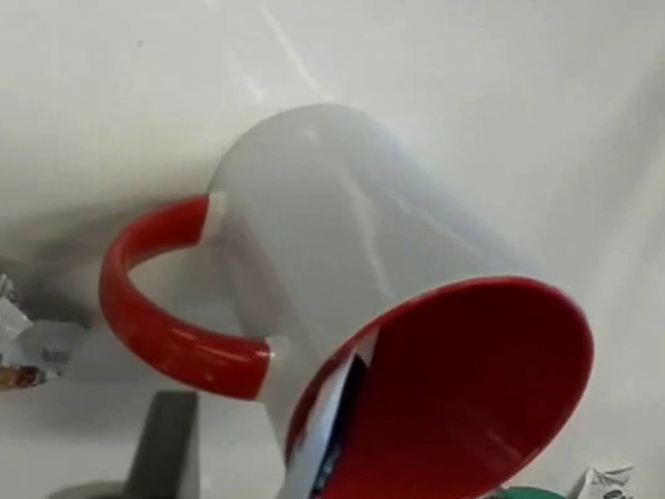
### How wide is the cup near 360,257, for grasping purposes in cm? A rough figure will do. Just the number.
8

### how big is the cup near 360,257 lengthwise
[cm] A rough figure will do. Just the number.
13

